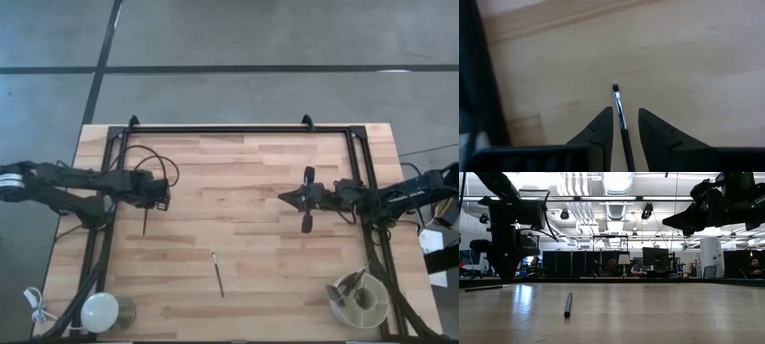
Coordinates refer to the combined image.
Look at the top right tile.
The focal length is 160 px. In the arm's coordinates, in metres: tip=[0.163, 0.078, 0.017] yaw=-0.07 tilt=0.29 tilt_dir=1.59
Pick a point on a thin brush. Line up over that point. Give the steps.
Thin brush: at (621, 119)
Spot straight below the gripper: (626, 107)
Error right in the image ≈ -0.003 m
Error up in the image ≈ -0.010 m
Image right, in the arm's axes = (cos(yaw), sin(yaw)) = (cos(-0.07), sin(-0.07)) = (0.998, -0.070)
Image up, in the arm's axes = (-sin(yaw), cos(yaw)) = (0.070, 0.998)
Move = error right × image right + error up × image up = -0.003 × (0.998, -0.070) + (-0.010) × (0.070, 0.998) = (-0.004, -0.010) m
Goal = tip + move = (0.163, 0.078) + (-0.004, -0.010) = (0.159, 0.068) m
Length of the move = √((-0.004)² + (-0.010)²) = 0.011 m
Already lined up (within 0.02 m)? 0.011 < 0.02, so yes
